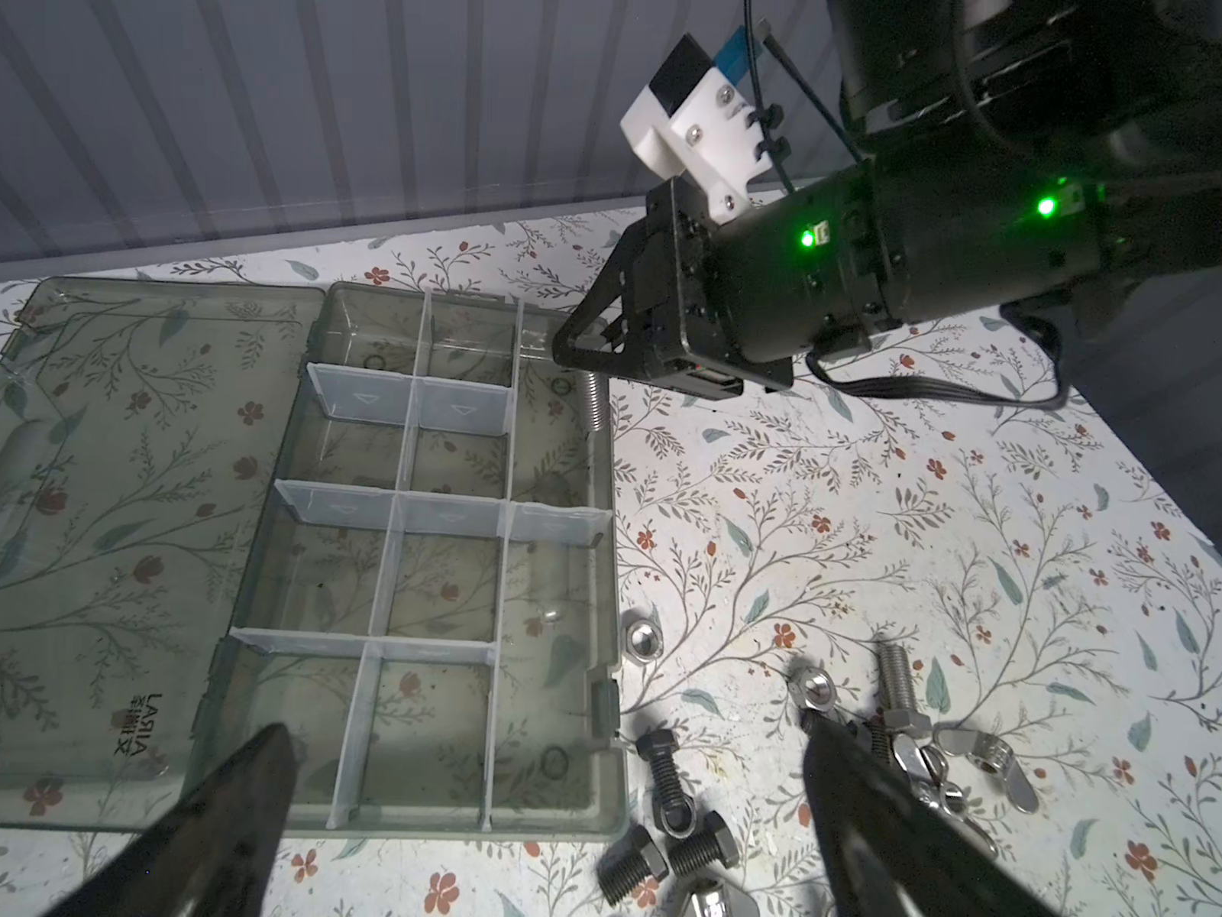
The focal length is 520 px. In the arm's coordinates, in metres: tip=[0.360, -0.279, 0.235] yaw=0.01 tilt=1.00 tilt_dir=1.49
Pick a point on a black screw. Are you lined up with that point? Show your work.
Black screw: at (712, 845)
Going straight down, the gripper lands at: (494, 773)
Offset right in the image ≈ 0.118 m
Offset up in the image ≈ -0.030 m
Image right, in the arm's axes = (cos(yaw), sin(yaw)) = (cos(0.01), sin(0.01)) = (1.000, 0.010)
Image up, in the arm's axes = (-sin(yaw), cos(yaw)) = (-0.010, 1.000)
Move = offset right × image right + offset up × image up = 0.118 × (1.000, 0.010) + (-0.030) × (-0.010, 1.000) = (0.118, -0.029) m
Target = tip + move = (0.360, -0.279) + (0.118, -0.029) = (0.478, -0.308) m
Distance to move = √(0.118² + (-0.029)²) = 0.122 m
Lined up (within 0.02 m)? 0.122 ≥ 0.02, so no
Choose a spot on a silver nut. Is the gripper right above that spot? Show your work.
Silver nut: at (901, 720)
Going straight down, the gripper lands at: (494, 773)
Offset right in the image ≈ 0.244 m
Offset up in the image ≈ 0.025 m
Image right, in the arm's axes = (cos(yaw), sin(yaw)) = (cos(0.01), sin(0.01)) = (1.000, 0.010)
Image up, in the arm's axes = (-sin(yaw), cos(yaw)) = (-0.010, 1.000)
Move = offset right × image right + offset up × image up = 0.244 × (1.000, 0.010) + 0.025 × (-0.010, 1.000) = (0.244, 0.027) m
Target = tip + move = (0.360, -0.279) + (0.244, 0.027) = (0.604, -0.252) m
Distance to move = √(0.244² + 0.027²) = 0.245 m
Lined up (within 0.02 m)? 0.245 ≥ 0.02, so no
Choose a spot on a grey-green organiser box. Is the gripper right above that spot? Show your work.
Grey-green organiser box: at (76, 625)
Going straight down, the gripper lands at: (494, 773)
Offset right in the image ≈ -0.229 m
Offset up in the image ≈ 0.067 m
Image right, in the arm's axes = (cos(yaw), sin(yaw)) = (cos(0.01), sin(0.01)) = (1.000, 0.010)
Image up, in the arm's axes = (-sin(yaw), cos(yaw)) = (-0.010, 1.000)
Move = offset right × image right + offset up × image up = -0.229 × (1.000, 0.010) + 0.067 × (-0.010, 1.000) = (-0.230, 0.065) m
Target = tip + move = (0.360, -0.279) + (-0.230, 0.065) = (0.130, -0.214) m
Distance to move = √((-0.230)² + 0.065²) = 0.239 m
Lined up (within 0.02 m)? 0.239 ≥ 0.02, so no
